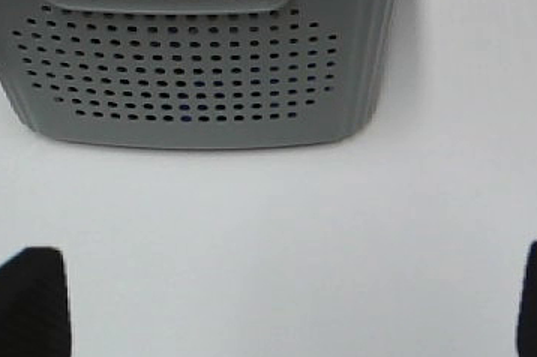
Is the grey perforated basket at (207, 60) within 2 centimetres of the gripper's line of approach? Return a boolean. False
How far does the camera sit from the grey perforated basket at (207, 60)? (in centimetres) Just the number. 38.9
